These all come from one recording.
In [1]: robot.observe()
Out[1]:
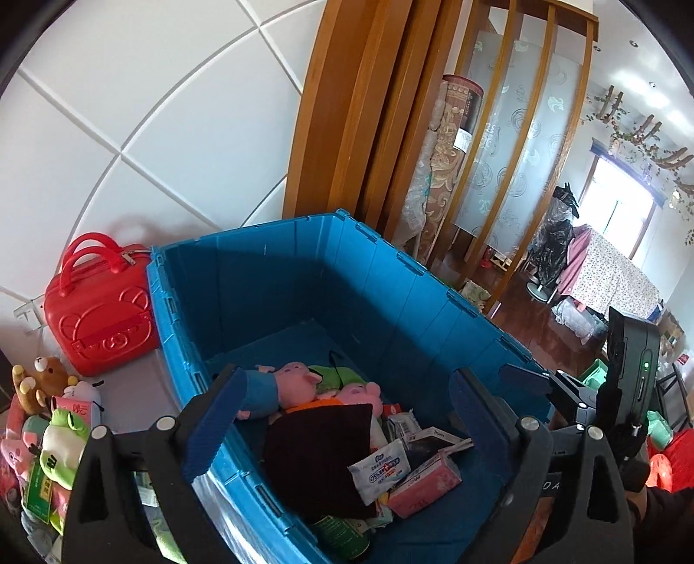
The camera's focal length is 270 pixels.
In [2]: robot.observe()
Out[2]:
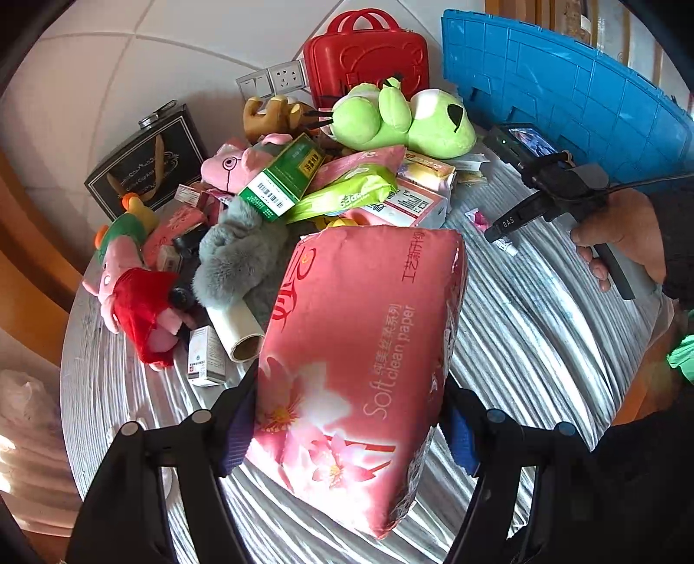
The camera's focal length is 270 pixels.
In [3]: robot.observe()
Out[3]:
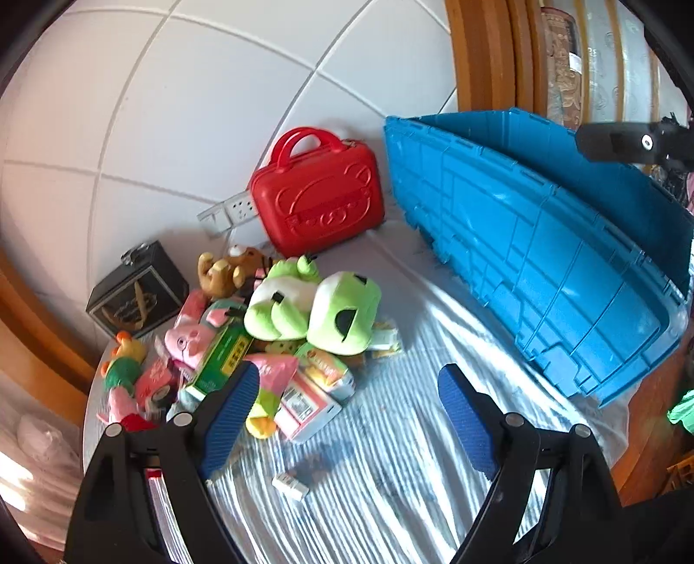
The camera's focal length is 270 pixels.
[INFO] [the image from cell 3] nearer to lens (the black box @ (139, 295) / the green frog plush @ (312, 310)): the green frog plush
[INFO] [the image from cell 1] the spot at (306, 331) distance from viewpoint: 0.68 metres
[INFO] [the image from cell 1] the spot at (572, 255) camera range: 2.38 metres
